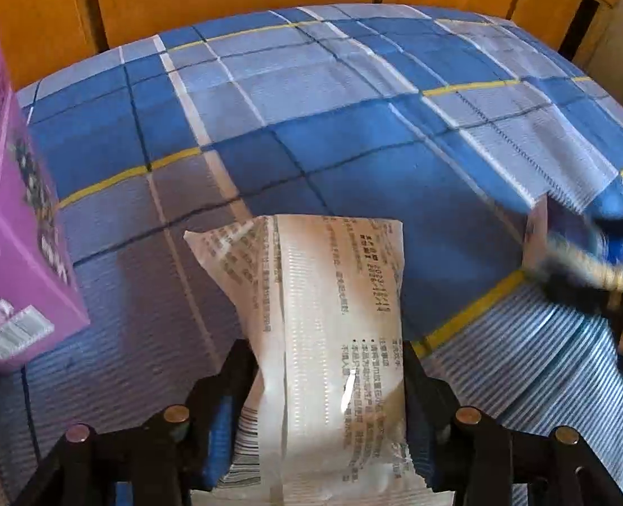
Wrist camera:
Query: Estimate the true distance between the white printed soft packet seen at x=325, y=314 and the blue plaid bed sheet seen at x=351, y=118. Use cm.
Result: 16.5 centimeters.
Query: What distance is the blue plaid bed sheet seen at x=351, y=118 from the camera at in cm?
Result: 21.9 centimeters.
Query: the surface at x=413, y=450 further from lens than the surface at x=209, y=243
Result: No.
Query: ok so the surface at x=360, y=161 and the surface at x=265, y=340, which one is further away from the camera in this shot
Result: The surface at x=360, y=161.
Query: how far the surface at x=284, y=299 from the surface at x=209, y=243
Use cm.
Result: 3.6 centimeters.
